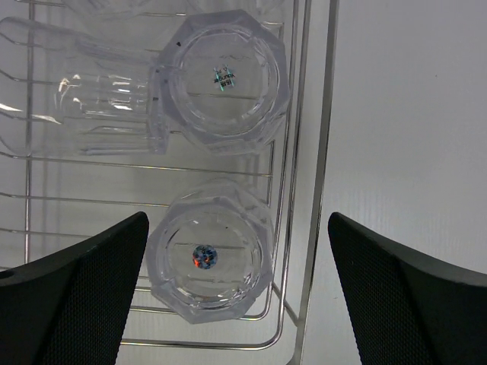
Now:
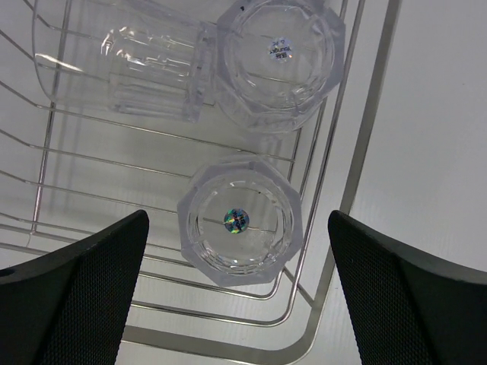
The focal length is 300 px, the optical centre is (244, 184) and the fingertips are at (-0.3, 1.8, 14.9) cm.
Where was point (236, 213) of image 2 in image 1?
[204, 249]
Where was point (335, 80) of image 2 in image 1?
[284, 98]
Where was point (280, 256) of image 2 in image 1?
[251, 290]
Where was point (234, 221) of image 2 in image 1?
[203, 257]
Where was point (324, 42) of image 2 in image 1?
[267, 62]
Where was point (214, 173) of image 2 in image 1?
[178, 212]
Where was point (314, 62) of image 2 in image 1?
[260, 84]
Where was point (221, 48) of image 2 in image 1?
[167, 84]
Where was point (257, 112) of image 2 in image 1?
[211, 142]
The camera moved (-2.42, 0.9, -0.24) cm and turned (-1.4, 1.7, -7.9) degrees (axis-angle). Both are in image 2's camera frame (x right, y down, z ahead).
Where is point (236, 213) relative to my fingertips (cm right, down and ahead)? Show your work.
In image 1: (204, 249)
Lens distortion: small
Corrected for the turn = (204, 249) rotated by (1.4, -1.7, 7.9) degrees = (187, 235)
Shift in x = 187 - 236 = -49 px
Pixels from centre = 187 - 244 = -57 px
Depth = (focal length × move right - pixels from centre × move ahead) / shift = (300 × (-2.42) - (-57) × (-0.24)) / (-49) = (-726 - 13.68) / (-49) = -739.68 / (-49) = 15.1 cm
Right of the camera = (x - centre x) × depth / focal length = (236 - 244) × 15.1 / 300 = -0.4 cm
Down from the camera = (y - centre y) × depth / focal length = (213 - 184) × 15.1 / 300 = 1.5 cm
Offset = (right, down, depth) - fingertips = (-0.4, 1.5, 15.1) - (-0.3, 1.8, 14.9) = (-0.1, -0.3, 0.2) cm
Would closing now pinch that exact spot? yes
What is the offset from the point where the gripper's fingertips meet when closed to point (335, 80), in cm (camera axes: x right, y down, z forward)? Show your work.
In image 1: (284, 98)
Lens distortion: small
Corrected for the turn = (284, 98) rotated by (1.4, -1.7, 7.9) degrees = (287, 96)
Shift in x = 287 - 335 = -48 px
Pixels from centre = 287 - 244 = 43 px
Depth = (focal length × move right - pixels from centre × move ahead) / shift = (300 × (-2.42) - 43 × (-0.24)) / (-48) = (-726 - (-10.32)) / (-48) = -715.68 / (-48) = 14.9 cm
Right of the camera = (x - centre x) × depth / focal length = (335 - 244) × 14.9 / 300 = 4.5 cm
Down from the camera = (y - centre y) × depth / focal length = (80 - 184) × 14.9 / 300 = -5.2 cm
Offset = (right, down, depth) - fingertips = (4.5, -5.2, 14.9) - (-0.3, 1.8, 14.9) = (4.8, -7.0, 0.0) cm
Would closing now pinch that exact spot? no
